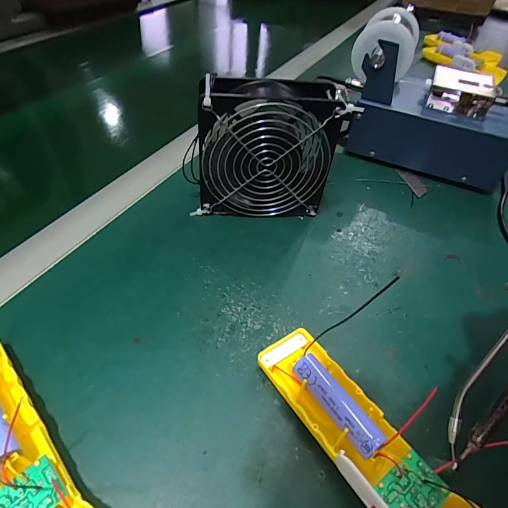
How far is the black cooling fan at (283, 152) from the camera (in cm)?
33.2
